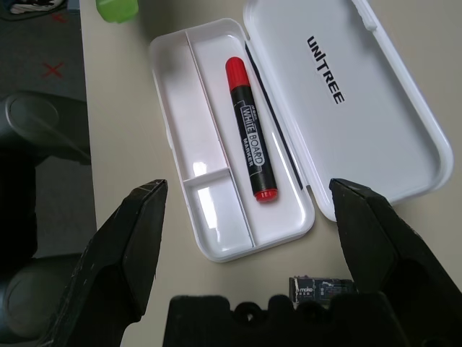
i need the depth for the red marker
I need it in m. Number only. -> 0.21
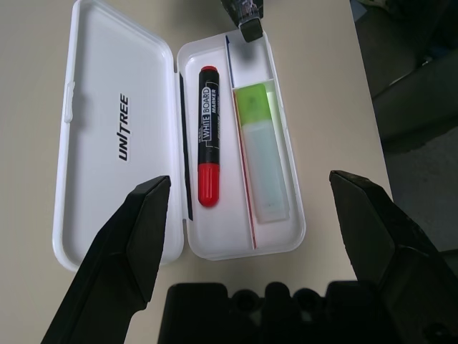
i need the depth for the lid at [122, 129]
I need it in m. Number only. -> 0.21
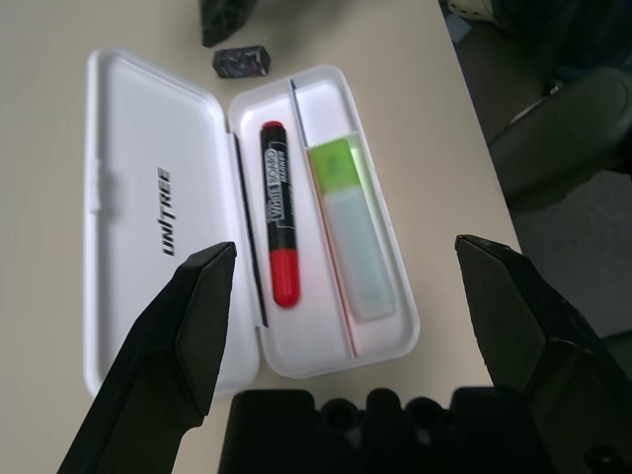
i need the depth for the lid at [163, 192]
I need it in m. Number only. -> 0.22
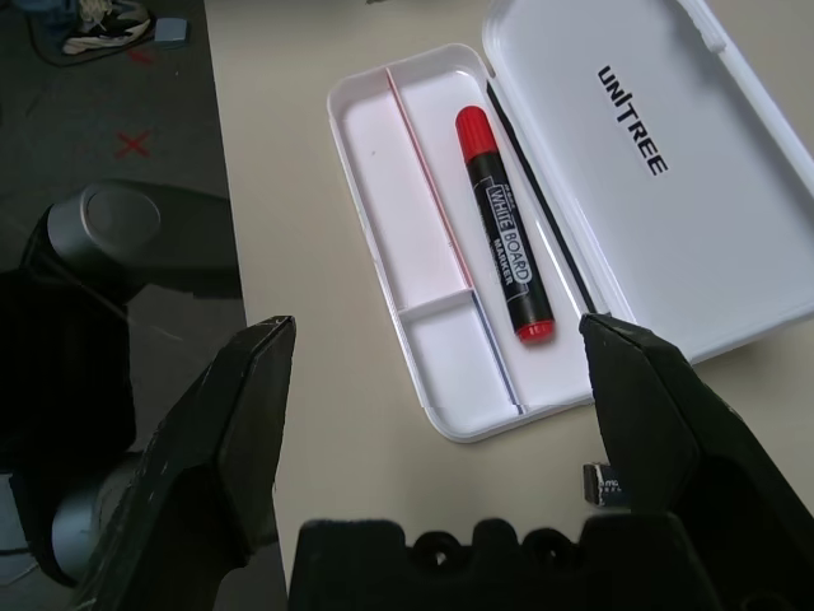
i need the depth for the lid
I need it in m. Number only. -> 0.19
